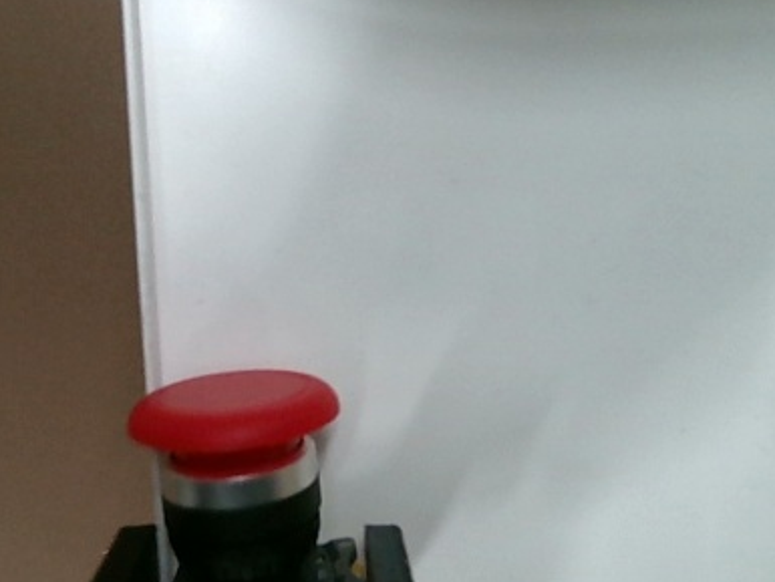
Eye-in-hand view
(1) How much length does the red cap have in centimeters? Reply in plain English.
Solution: Based on the photo, the length of the red cap is estimated at 3.9 centimetres.
(2) The red cap is how far from the camera in centimeters? Reply in plain English.
Solution: From the lens, the red cap is about 13.7 centimetres away.
